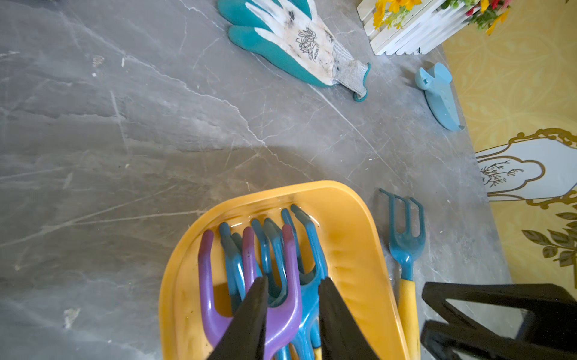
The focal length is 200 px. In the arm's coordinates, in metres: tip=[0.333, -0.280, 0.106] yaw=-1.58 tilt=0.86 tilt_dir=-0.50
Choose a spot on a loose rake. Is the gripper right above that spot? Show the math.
Loose rake: pixel (406, 246)
Spot straight below the gripper: (249, 268)
Error right in the image ≈ 0.217 m
Error up in the image ≈ 0.007 m
Image right, in the arm's axes = (cos(yaw), sin(yaw)) = (cos(-1.58), sin(-1.58)) = (-0.009, -1.000)
Image up, in the arm's axes = (-sin(yaw), cos(yaw)) = (1.000, -0.009)
Move = error right × image right + error up × image up = 0.217 × (-0.009, -1.000) + 0.007 × (1.000, -0.009) = (0.005, -0.217) m
New position = tip + move = (0.333, -0.280) + (0.005, -0.217) = (0.338, -0.497) m
Length of the move = √(0.005² + (-0.217)²) = 0.217 m
Lined up (within 0.02 m)? 0.217 ≥ 0.02, so no
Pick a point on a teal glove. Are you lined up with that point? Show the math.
Teal glove: pixel (300, 40)
Spot straight below the gripper: (249, 268)
Error right in the image ≈ 0.061 m
Error up in the image ≈ 0.246 m
Image right, in the arm's axes = (cos(yaw), sin(yaw)) = (cos(-1.58), sin(-1.58)) = (-0.009, -1.000)
Image up, in the arm's axes = (-sin(yaw), cos(yaw)) = (1.000, -0.009)
Move = error right × image right + error up × image up = 0.061 × (-0.009, -1.000) + 0.246 × (1.000, -0.009) = (0.245, -0.063) m
New position = tip + move = (0.333, -0.280) + (0.245, -0.063) = (0.578, -0.343) m
Length of the move = √(0.245² + (-0.063)²) = 0.253 m
Lined up (within 0.02 m)? 0.253 ≥ 0.02, so no
